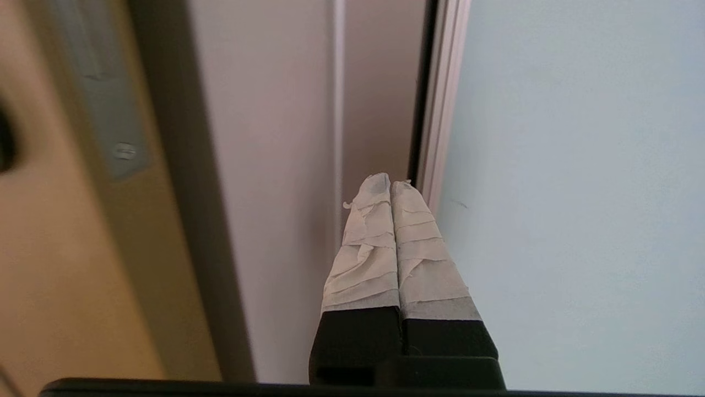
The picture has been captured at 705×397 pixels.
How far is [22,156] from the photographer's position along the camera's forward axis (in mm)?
134

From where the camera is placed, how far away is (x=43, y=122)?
12.4cm

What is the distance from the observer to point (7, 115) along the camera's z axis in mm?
125

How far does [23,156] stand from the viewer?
134 mm

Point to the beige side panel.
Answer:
[264, 165]
